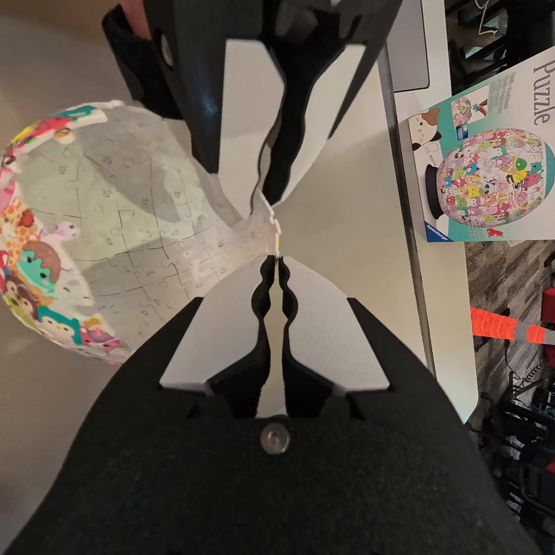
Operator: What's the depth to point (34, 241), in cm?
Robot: It's about 7.0 cm away.
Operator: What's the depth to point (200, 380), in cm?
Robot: It's about 6.4 cm away.
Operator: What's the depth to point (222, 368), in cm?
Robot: It's about 6.7 cm away.
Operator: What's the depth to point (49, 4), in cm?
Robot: It's about 14.7 cm away.
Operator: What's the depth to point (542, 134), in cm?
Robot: It's about 24.3 cm away.
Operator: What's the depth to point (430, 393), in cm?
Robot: It's about 6.2 cm away.
